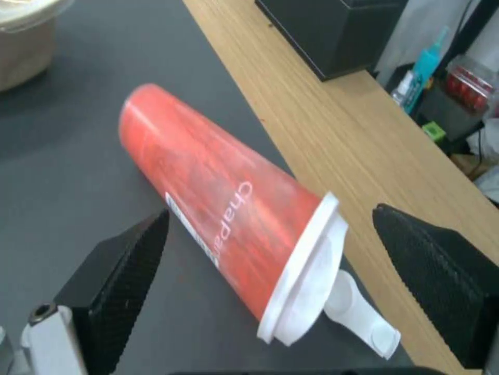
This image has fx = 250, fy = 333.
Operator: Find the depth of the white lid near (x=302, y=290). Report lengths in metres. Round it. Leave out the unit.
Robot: 0.15
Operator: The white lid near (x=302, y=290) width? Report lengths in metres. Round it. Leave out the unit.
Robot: 0.03
